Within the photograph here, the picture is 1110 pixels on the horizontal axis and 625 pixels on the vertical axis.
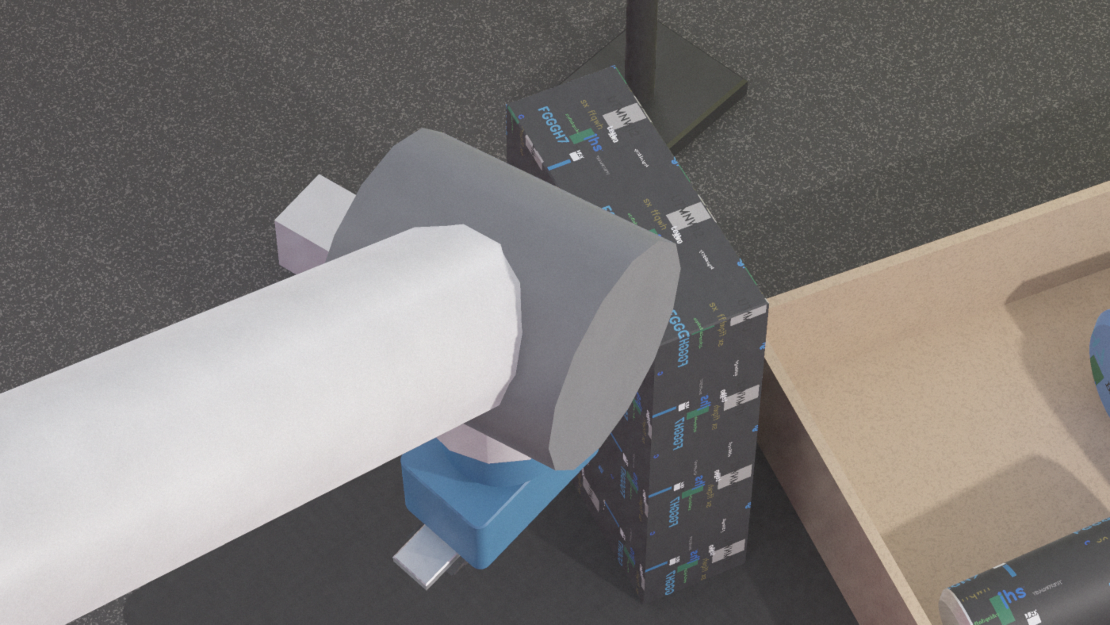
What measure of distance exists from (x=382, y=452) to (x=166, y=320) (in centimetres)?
81.9

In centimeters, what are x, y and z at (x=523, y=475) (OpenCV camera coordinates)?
(-1.1, 5.7, 112.1)

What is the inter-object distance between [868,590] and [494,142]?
0.372 meters

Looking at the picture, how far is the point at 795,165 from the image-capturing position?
179.9 cm

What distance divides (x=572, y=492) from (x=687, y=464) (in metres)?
0.140

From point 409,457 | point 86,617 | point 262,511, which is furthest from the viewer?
point 86,617

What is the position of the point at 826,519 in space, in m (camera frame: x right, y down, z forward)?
(0.136, 0.104, 1.615)

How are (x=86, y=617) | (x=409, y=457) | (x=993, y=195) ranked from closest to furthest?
(x=409, y=457)
(x=86, y=617)
(x=993, y=195)

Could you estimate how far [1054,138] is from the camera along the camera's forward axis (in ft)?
5.942

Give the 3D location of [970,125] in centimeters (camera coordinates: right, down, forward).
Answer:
(23.4, -10.5, 181.7)

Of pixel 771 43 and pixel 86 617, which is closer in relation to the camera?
pixel 86 617

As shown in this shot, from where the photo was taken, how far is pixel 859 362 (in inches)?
67.47

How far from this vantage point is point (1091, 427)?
1689mm

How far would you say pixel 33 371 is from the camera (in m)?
1.713

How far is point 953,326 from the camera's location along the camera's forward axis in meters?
1.728

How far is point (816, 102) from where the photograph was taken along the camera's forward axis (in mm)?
1827

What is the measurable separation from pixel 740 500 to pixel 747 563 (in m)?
0.062

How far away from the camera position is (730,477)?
156.8 cm

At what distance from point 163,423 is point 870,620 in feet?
2.667

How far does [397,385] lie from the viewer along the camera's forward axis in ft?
3.028

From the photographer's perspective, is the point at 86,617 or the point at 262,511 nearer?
the point at 262,511

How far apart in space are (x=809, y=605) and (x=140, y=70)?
511 millimetres
